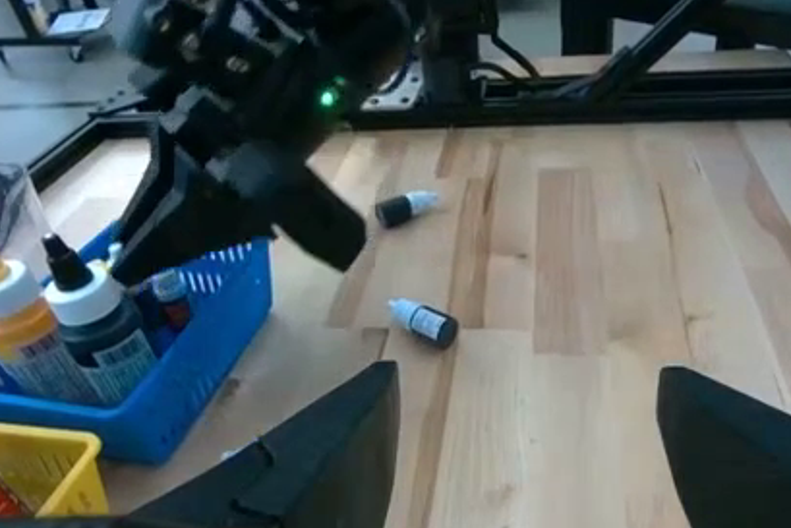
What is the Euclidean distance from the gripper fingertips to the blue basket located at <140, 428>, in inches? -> About 9.7 in from the blue basket located at <140, 428>.
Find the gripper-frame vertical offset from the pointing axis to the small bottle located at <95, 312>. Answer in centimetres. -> The up/down move of the end effector in its own frame that lines it up with the small bottle located at <95, 312> is 5.3 cm down.
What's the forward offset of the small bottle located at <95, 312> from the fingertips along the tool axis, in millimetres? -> 159 mm.
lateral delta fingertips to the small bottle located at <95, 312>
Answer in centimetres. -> About 18.0 cm left.
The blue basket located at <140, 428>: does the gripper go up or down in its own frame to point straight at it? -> For pointing at the blue basket located at <140, 428>, the required vertical shift in the end effector's frame is down.
